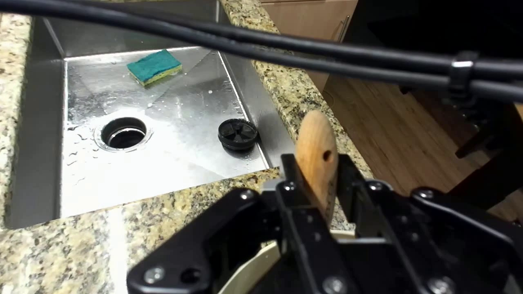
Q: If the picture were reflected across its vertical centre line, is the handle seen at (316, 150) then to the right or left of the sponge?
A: Left.
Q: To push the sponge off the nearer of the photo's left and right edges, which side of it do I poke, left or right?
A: Right.
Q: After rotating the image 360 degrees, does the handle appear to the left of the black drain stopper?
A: No.
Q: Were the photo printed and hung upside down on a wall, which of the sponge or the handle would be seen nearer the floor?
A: The sponge.
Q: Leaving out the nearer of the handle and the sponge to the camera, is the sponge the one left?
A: Yes.
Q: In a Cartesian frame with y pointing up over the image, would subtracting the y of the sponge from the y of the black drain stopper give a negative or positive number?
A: Negative.
